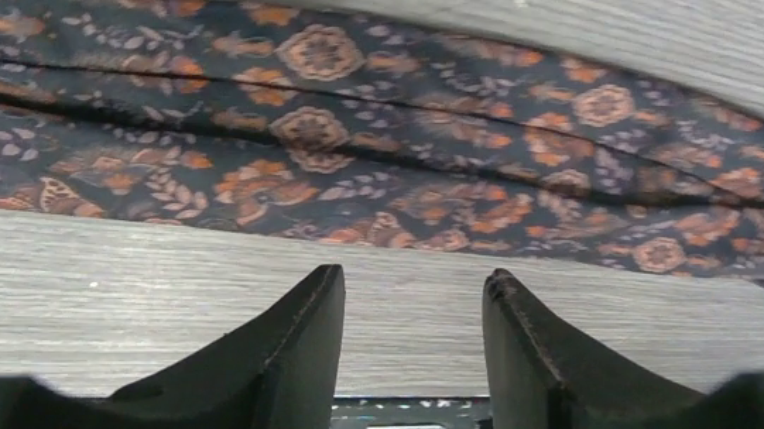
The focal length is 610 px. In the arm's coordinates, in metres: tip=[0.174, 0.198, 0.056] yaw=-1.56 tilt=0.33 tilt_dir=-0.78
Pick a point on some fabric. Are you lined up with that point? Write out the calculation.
Fabric: pixel (36, 95)
Going straight down, the gripper lands at: (376, 181)
Offset right in the picture ≈ -0.081 m
Offset up in the picture ≈ 0.039 m
Picture right, in the arm's axes = (cos(yaw), sin(yaw)) = (cos(-1.56), sin(-1.56)) = (0.011, -1.000)
Picture up, in the arm's axes = (-sin(yaw), cos(yaw)) = (1.000, 0.011)
Move = offset right × picture right + offset up × picture up = -0.081 × (0.011, -1.000) + 0.039 × (1.000, 0.011) = (0.038, 0.081) m
New position = tip + move = (0.174, 0.198) + (0.038, 0.081) = (0.212, 0.279) m
Distance to move = √(0.038² + 0.081²) = 0.089 m
Lined up (within 0.02 m)? 0.089 ≥ 0.02, so no
